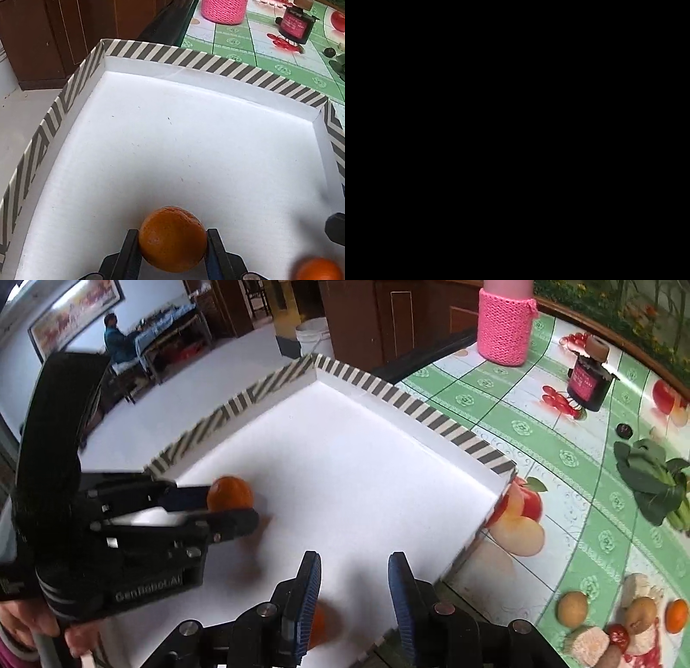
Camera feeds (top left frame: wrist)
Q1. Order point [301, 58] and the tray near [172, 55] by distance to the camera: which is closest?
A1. The tray near [172, 55].

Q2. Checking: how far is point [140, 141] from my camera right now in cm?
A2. 16.8 centimeters.

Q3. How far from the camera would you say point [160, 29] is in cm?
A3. 30.9 centimeters.

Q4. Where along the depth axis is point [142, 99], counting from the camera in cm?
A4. 19.5 centimeters.

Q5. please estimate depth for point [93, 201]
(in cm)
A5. 13.6 centimeters.

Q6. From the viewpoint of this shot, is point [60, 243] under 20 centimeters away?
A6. Yes.

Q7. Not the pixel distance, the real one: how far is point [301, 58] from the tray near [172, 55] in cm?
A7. 24.4 centimeters.

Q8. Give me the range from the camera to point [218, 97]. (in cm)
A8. 20.8 centimeters.

